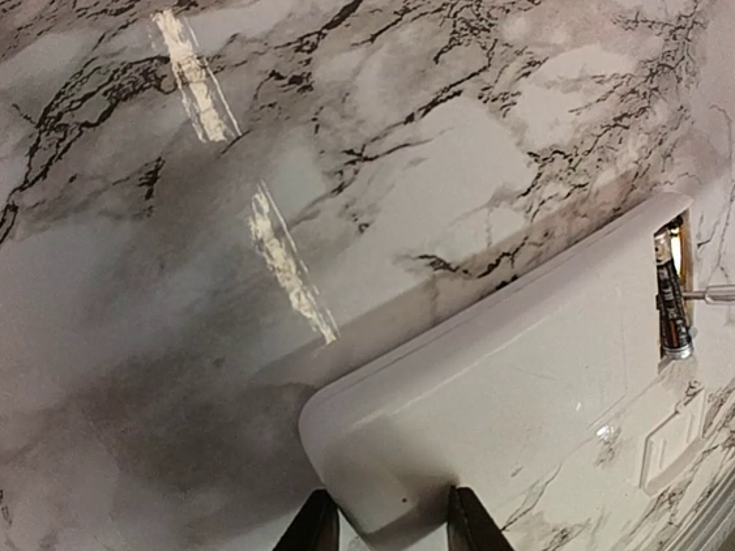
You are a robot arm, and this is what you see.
**For alignment with the dark battery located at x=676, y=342, how much vertical motion in the tool frame does the gripper need?**
up: 21 mm

**Checking alignment with the dark battery: does the arm go left or right?**
right

**Along the gripper's pointing direction, would the dark battery lie beyond a 15 mm advance? (yes/no)**
yes

